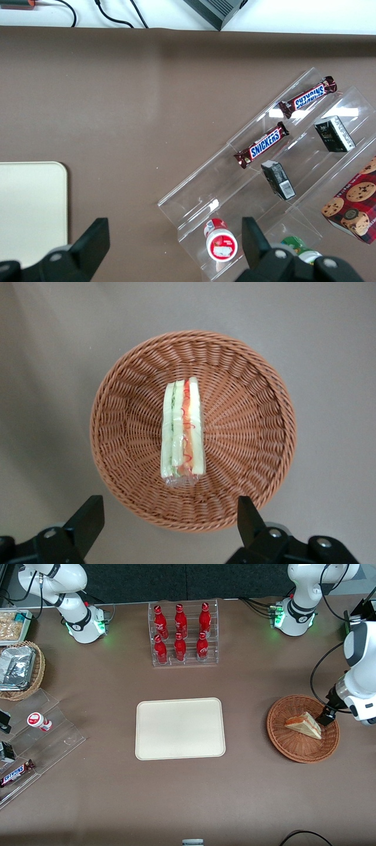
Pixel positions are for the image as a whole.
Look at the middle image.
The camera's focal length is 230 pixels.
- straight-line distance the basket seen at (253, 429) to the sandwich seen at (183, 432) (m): 0.135
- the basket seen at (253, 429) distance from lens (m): 0.358
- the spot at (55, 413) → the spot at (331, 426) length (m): 0.457
